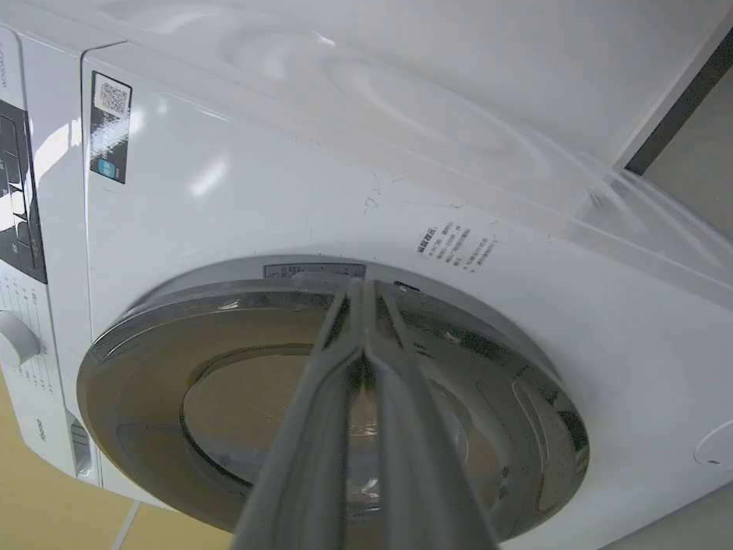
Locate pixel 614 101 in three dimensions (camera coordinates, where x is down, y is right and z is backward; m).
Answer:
(-0.300, 0.430, -0.659)

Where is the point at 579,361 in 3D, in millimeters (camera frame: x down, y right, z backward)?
(73, 178, -324)

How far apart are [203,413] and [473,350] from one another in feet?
0.993

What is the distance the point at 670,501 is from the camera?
0.464 metres

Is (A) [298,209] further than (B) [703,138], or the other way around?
(B) [703,138]

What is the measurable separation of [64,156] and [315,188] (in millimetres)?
168

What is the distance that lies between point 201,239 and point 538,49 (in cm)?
63.8

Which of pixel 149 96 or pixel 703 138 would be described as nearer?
pixel 149 96

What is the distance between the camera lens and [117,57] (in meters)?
0.218

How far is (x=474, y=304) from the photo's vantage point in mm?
279

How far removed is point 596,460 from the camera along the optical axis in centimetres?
41.1

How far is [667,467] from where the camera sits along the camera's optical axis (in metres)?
0.418

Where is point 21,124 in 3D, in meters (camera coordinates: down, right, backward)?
(-0.097, -0.221, -0.231)

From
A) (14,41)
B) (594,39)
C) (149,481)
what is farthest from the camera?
(594,39)

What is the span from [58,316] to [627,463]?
0.586 meters

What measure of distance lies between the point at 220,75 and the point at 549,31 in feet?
1.922

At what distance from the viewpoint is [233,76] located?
0.263 m

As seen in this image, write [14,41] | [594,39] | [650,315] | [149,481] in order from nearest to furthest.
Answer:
[14,41]
[650,315]
[149,481]
[594,39]

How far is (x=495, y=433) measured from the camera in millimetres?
320

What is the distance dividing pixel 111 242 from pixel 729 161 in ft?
2.677

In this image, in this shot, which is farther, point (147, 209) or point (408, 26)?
point (408, 26)

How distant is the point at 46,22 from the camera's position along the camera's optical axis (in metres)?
0.226

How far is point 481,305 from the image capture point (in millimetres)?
283
